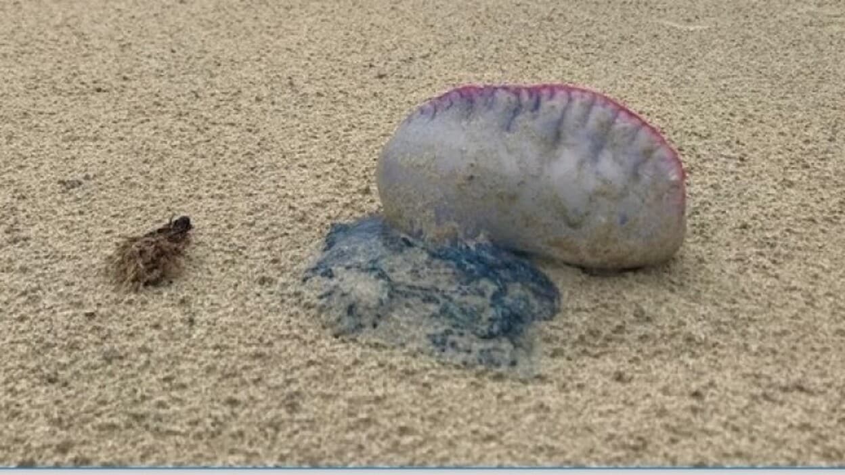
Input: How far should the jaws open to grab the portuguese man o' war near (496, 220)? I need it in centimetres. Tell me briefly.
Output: Around 12.0cm, I'd say.
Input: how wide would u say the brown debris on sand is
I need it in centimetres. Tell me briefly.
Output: About 1.7cm, judging by the image.
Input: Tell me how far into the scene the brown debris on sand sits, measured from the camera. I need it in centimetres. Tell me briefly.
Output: 53.6cm from the camera.
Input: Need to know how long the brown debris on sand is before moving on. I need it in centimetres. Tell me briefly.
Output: close to 3.1cm
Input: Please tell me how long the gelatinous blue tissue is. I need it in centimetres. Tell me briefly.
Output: Probably 7.6cm.
